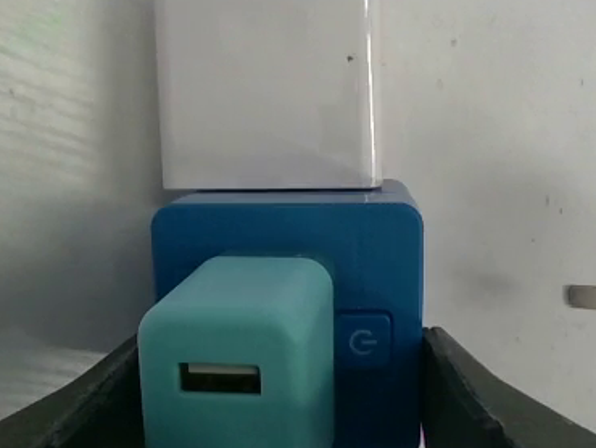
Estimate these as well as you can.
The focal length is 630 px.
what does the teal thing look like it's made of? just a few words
smooth hard plastic
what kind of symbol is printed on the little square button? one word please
power
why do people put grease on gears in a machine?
grease cuts down friction and wear so the gears run smoothly and last longer.
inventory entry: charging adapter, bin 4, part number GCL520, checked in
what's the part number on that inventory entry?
the part number is GCL520.
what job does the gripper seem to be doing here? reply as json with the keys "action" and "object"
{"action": "gripping", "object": "blue block"}
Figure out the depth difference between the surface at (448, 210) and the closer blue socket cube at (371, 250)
4.8 inches behind.
